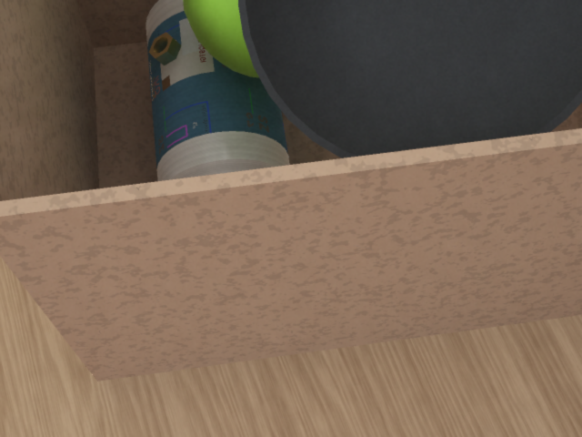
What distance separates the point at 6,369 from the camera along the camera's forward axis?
0.402 meters

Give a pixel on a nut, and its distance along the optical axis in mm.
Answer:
(165,48), 400 mm

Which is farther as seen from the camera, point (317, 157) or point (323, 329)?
point (317, 157)

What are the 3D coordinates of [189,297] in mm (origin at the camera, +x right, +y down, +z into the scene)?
(-39, 30, 323)

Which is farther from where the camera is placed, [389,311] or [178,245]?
[389,311]

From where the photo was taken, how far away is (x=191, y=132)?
1.261 feet

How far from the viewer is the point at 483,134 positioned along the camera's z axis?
1.037 feet

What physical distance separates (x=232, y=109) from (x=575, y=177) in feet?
0.550

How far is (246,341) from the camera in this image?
0.378 metres

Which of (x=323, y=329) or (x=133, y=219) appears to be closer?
(x=133, y=219)

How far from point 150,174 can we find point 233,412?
134 mm

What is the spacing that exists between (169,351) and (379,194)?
0.495 ft

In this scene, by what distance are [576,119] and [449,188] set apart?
219 millimetres

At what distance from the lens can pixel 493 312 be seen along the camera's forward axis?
39.0 cm

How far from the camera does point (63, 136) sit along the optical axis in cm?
36.7

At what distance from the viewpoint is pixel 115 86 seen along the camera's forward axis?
0.472 m

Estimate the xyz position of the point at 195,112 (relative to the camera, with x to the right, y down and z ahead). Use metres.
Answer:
(-0.044, -0.049, 0.388)

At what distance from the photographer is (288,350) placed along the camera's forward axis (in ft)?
1.303
